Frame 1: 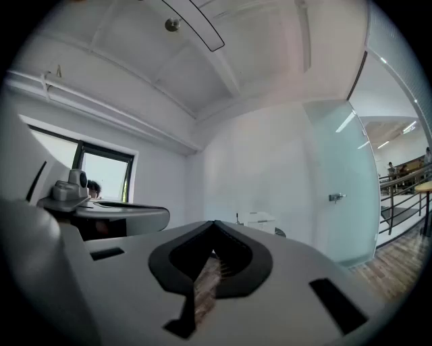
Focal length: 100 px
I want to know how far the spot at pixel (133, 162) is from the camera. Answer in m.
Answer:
1.53
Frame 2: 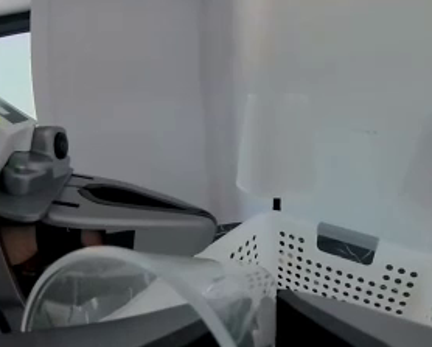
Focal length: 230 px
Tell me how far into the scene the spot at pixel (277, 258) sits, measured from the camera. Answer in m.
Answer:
0.34
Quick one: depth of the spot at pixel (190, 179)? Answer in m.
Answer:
1.83
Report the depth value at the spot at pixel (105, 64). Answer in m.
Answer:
1.41
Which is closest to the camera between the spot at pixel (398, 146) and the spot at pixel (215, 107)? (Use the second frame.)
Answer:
spot at pixel (398, 146)
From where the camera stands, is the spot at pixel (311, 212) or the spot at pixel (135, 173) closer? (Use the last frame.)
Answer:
spot at pixel (311, 212)
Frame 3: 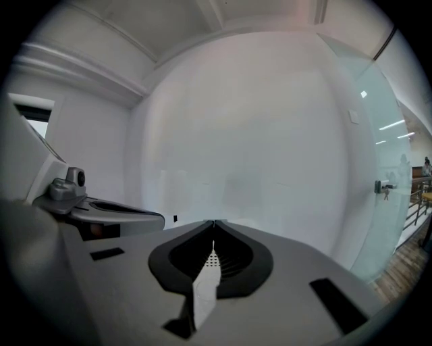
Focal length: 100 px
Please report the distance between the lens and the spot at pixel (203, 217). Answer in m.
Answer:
0.67
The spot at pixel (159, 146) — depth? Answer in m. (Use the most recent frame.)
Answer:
0.83
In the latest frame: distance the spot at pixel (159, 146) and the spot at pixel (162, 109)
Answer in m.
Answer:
0.38
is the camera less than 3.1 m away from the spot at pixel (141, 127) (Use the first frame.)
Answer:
yes
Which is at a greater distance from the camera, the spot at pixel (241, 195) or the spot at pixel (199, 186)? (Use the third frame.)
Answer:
spot at pixel (199, 186)
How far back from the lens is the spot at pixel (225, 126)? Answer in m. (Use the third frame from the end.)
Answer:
1.87
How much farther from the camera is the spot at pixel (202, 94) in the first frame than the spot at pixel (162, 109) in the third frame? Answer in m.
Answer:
1.31
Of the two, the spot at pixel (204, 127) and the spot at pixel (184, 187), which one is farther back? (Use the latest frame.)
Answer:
spot at pixel (204, 127)
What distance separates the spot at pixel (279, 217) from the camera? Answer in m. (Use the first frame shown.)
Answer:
1.17
